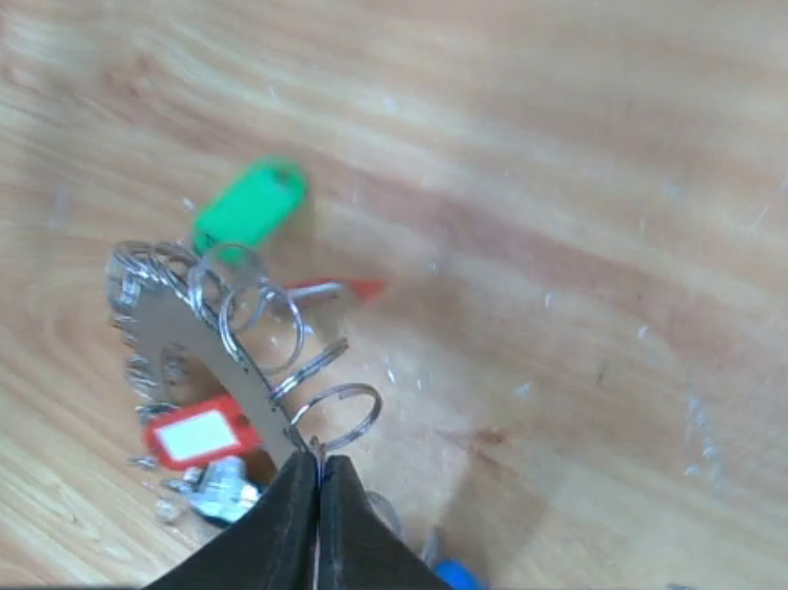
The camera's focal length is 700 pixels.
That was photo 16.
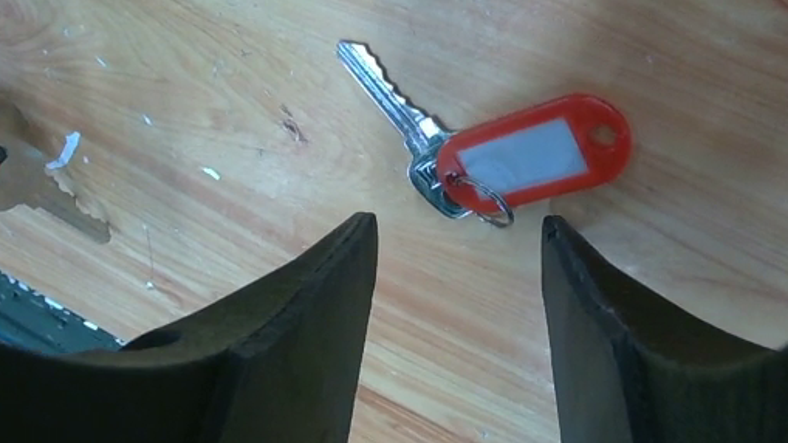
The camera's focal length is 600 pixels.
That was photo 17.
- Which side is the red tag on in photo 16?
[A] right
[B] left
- B
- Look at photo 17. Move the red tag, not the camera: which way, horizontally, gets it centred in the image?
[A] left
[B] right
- A
